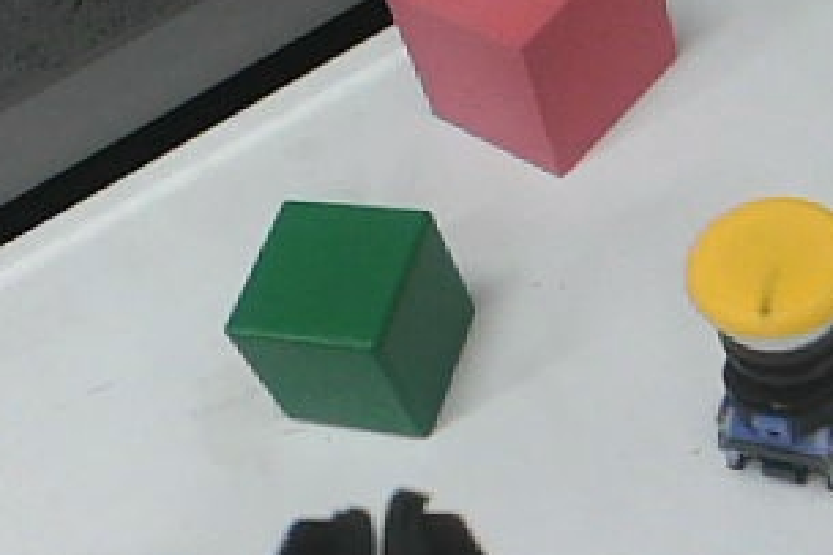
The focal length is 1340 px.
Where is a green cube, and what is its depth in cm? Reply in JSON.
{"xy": [350, 315], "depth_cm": 35.9}
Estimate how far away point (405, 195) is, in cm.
44.5
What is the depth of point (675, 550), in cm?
34.2
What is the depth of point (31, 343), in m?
0.466
